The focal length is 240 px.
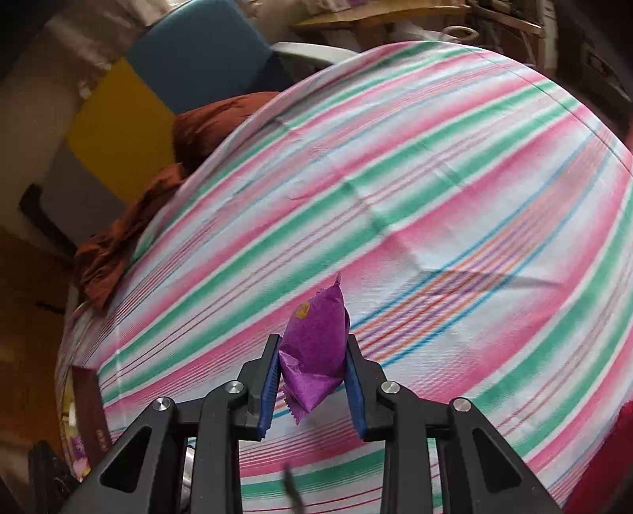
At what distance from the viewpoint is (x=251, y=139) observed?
0.27m

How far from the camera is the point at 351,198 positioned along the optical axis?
17.7cm

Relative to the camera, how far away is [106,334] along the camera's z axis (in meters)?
0.27

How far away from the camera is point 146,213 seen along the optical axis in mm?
270

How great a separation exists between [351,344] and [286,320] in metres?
0.07

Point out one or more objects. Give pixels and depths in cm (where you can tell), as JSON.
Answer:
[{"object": "dark brown box", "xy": [89, 411]}, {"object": "striped bedsheet", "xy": [435, 198], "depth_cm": 14.9}, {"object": "crumpled purple snack packet", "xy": [317, 348], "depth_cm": 9.6}]

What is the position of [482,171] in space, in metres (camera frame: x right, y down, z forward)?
(0.131, -0.080, 0.138)

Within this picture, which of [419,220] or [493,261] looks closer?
[493,261]

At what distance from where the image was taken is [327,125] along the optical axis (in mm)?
220

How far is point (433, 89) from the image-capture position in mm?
185

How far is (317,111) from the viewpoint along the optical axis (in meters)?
0.24

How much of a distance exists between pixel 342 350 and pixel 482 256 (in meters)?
0.11

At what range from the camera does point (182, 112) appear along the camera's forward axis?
1.842 ft

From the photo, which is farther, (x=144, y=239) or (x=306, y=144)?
(x=144, y=239)

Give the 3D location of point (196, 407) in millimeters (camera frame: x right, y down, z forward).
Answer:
(-39, 45, 68)

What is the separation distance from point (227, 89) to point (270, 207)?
0.67 metres

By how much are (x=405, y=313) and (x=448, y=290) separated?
0.03 meters

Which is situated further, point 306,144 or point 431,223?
point 306,144
